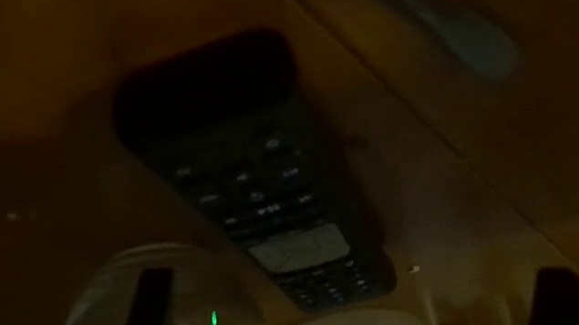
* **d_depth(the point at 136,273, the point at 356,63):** 7 centimetres
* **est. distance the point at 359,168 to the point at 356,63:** 7 centimetres
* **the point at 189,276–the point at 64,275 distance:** 6 centimetres
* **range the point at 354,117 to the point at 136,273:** 12 centimetres
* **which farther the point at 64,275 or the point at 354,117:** The point at 64,275
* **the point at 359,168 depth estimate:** 26 centimetres
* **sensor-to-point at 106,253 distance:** 28 centimetres
